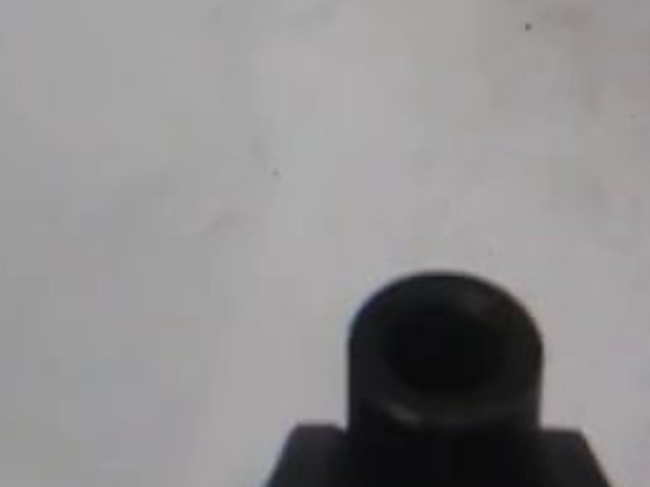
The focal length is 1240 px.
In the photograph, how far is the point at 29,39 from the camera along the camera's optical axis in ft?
0.911

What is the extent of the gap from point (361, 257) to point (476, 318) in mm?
153

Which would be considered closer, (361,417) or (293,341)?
(361,417)

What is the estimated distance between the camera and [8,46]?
0.914ft

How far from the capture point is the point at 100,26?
0.901 ft

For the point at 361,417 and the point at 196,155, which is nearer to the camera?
the point at 361,417

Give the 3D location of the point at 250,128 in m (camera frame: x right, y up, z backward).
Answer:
(-0.016, 0.024, -0.265)

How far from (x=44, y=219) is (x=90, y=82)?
0.030 metres

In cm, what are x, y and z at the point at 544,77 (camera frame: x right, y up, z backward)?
(4.5, 3.4, -25.4)

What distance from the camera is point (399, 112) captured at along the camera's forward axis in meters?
0.260

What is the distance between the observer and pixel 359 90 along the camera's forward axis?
0.263 metres

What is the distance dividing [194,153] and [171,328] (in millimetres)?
36

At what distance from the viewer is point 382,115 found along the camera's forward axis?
26.1cm

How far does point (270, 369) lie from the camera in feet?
0.834

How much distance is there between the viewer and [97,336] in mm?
265

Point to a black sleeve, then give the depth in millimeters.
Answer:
(440, 351), 105 millimeters

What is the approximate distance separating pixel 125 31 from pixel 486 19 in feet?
0.255
